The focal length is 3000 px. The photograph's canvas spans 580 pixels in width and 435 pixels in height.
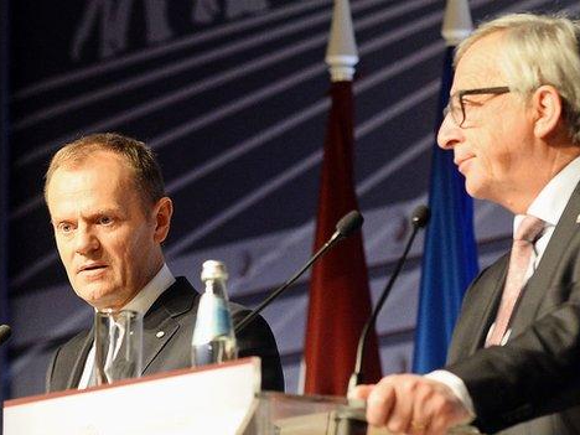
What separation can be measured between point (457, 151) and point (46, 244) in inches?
267

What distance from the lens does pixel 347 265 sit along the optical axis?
11.2 m

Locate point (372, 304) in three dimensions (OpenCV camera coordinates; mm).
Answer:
(313, 329, 11380)

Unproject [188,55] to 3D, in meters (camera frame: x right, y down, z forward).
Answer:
(-0.44, -0.71, 13.07)

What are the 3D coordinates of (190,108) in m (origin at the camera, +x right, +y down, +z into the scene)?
(-0.43, -0.47, 12.97)

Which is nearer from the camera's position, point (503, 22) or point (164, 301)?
point (503, 22)

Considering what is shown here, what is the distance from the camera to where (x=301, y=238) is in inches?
475

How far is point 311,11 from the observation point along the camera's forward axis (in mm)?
12416

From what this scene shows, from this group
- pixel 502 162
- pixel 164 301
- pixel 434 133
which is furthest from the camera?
pixel 434 133

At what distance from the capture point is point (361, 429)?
15.4ft

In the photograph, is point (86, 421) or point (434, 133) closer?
point (86, 421)

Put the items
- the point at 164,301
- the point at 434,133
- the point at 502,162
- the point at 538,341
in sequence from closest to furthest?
the point at 538,341 < the point at 502,162 < the point at 164,301 < the point at 434,133

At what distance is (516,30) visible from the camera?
6585 millimetres

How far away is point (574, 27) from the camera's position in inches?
256

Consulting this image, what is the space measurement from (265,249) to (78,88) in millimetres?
1669

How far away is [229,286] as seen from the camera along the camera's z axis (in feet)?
40.1

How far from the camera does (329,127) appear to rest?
1157cm

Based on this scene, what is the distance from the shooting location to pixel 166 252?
12698mm

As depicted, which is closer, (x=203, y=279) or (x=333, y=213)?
(x=203, y=279)

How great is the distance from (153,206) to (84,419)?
2.84 m

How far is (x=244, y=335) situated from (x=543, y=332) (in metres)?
2.13

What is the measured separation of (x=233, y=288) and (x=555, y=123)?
19.4 ft

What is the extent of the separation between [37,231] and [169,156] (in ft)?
2.48
